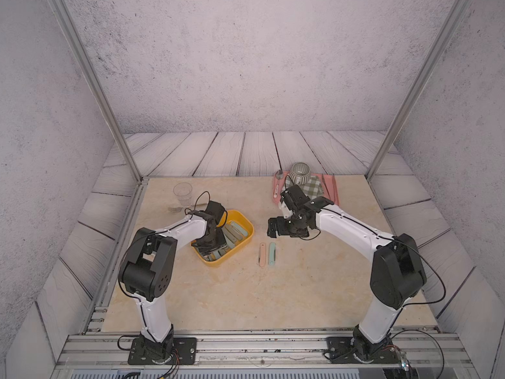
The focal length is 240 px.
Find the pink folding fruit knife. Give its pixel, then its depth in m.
(262, 256), 0.951 m
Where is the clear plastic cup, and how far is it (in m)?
(184, 190), 1.125 m
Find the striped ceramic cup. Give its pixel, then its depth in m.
(300, 172), 1.221 m
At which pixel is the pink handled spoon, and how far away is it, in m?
(279, 173), 1.231 m
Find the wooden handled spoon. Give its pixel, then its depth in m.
(177, 209), 1.102 m
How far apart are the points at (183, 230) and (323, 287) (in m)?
0.582
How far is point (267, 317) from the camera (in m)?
0.813
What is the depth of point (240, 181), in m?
1.231
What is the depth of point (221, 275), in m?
0.913
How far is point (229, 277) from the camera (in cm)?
90.4
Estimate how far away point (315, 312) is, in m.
0.824
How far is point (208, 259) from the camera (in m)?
0.913
